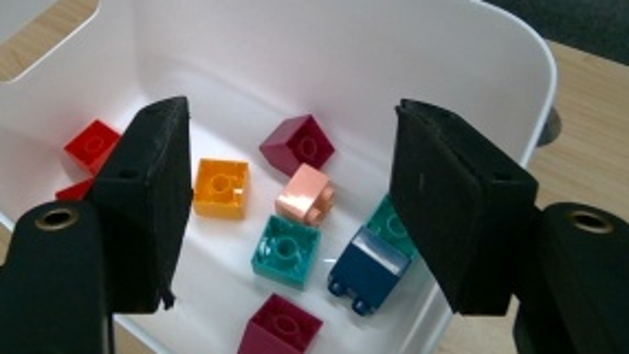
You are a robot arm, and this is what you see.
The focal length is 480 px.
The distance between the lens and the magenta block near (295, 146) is 31 cm.
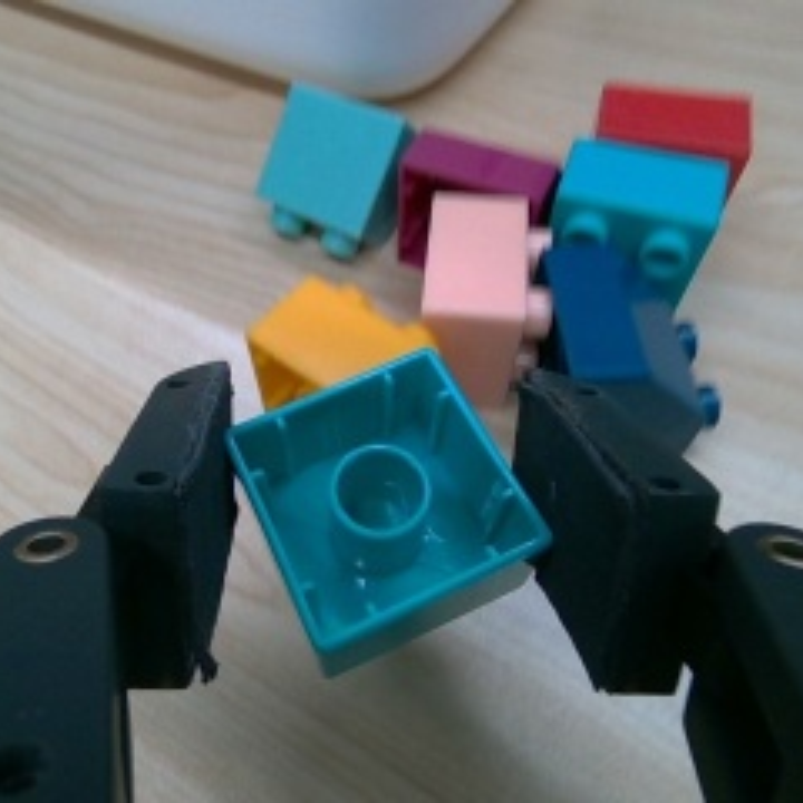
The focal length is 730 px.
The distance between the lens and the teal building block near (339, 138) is 17 cm.
